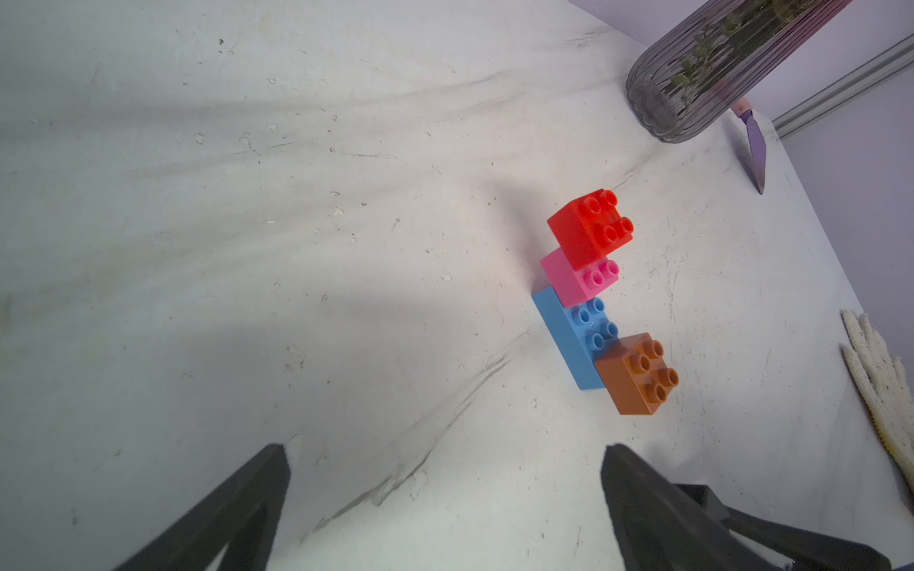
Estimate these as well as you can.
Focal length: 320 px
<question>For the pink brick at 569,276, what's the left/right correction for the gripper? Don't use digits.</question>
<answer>three inches right</answer>
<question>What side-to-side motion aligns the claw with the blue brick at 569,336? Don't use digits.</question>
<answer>three inches right</answer>
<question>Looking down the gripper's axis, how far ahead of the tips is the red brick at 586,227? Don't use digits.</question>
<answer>four inches</answer>
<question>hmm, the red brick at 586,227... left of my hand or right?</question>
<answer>right</answer>
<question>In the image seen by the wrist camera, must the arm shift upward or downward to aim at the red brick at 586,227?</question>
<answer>up</answer>
